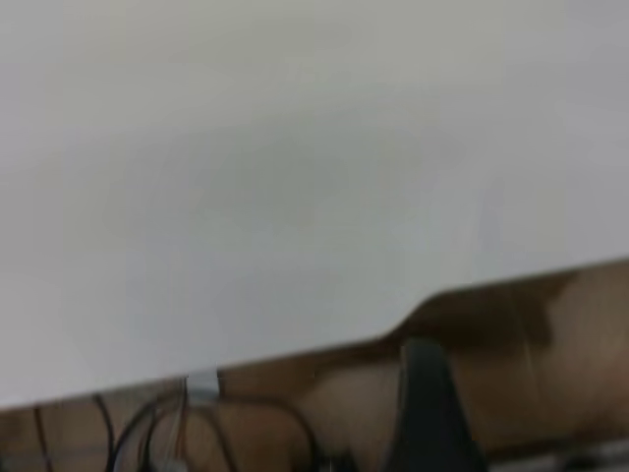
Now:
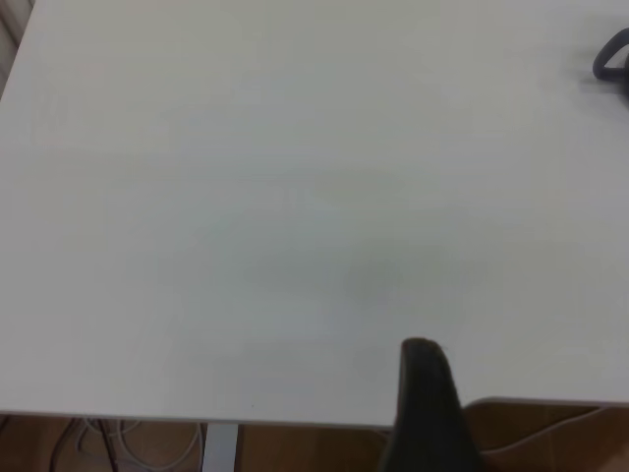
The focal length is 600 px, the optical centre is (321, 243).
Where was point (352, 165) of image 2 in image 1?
[257, 64]
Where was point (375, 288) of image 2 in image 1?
[309, 199]
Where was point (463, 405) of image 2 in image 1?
[417, 301]
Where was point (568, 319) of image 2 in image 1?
[509, 189]
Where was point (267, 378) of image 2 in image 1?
[216, 317]
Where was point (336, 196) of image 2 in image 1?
[246, 104]
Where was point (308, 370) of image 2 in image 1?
[255, 300]
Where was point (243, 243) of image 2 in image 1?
[156, 179]
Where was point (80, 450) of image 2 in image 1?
hidden
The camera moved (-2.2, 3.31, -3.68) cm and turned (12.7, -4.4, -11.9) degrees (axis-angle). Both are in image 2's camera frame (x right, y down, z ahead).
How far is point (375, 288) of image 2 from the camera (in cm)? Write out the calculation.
Match in image 1: (309, 199)
Lens distortion: small
With the camera's turn undone = (309, 199) rotated by (-12.7, 4.4, 11.9) degrees = (351, 335)
Disparity in y = 335 - 288 = 47 px
Pixels from centre = 335 - 243 = 92 px
Depth = (focal length * move down - pixels from centre * move ahead) / disparity = (600 * 3.31 - 92 * (-3.68)) / 47 = (1986 - (-338.56)) / 47 = 2324.56 / 47 = 49.5 cm
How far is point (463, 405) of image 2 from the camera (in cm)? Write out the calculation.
Match in image 1: (417, 301)
Lens distortion: small
With the camera's turn undone = (417, 301) rotated by (-12.7, 4.4, 11.9) degrees = (442, 467)
Disparity in y = 467 - 405 = 62 px
Pixels from centre = 467 - 243 = 224 px
Depth = (focal length * move down - pixels from centre * move ahead) / disparity = (600 * 3.31 - 224 * (-3.68)) / 62 = (1986 - (-824.32)) / 62 = 2810.32 / 62 = 45.3 cm
